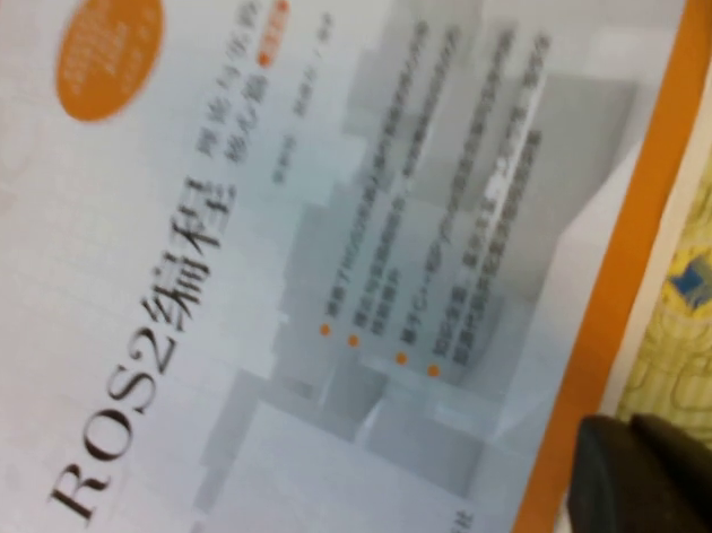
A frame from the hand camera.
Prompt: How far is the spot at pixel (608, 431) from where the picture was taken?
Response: 107 mm

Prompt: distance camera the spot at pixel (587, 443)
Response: 110 mm

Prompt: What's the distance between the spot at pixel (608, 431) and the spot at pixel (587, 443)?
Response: 5 mm

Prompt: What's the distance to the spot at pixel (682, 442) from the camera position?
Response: 103 mm

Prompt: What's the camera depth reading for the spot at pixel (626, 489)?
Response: 90 mm

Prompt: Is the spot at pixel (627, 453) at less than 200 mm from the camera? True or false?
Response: true

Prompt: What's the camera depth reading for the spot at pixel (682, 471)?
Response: 94 mm

